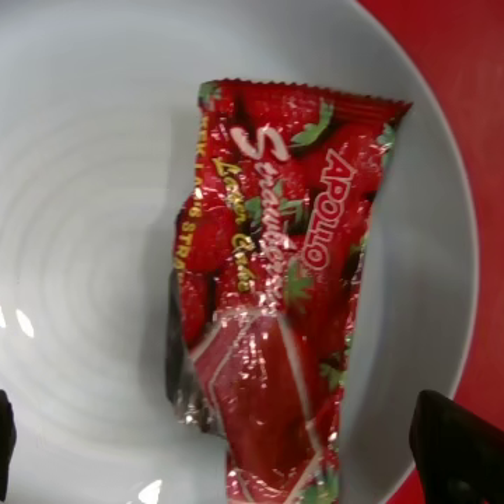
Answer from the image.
Along the gripper's pointing direction, how far is the fingertip plane from the red wrapper @ (279, 296)?
A. 3 cm
B. 2 cm
C. 7 cm
D. 1 cm
A.
Before grasping the blue plate @ (21, 210), does the gripper need to go left?
A. Yes
B. No
A.
Give the horizontal offset in the image from the fingertips to the red wrapper @ (279, 296).
2 cm to the right
